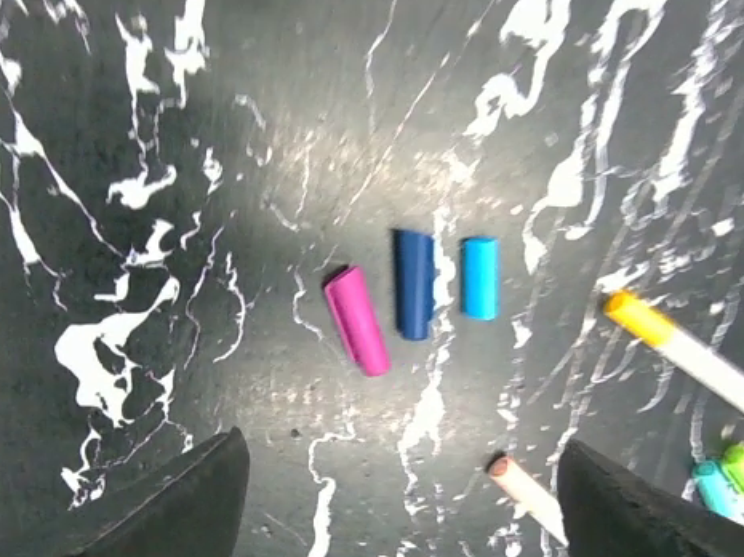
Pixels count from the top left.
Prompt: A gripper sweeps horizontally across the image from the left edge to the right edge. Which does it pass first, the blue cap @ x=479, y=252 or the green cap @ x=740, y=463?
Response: the blue cap

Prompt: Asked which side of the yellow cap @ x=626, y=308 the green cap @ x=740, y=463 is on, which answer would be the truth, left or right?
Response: right

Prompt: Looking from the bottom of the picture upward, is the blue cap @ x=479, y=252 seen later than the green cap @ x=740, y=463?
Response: yes

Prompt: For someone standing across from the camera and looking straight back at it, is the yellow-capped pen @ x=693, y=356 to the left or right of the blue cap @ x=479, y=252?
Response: left

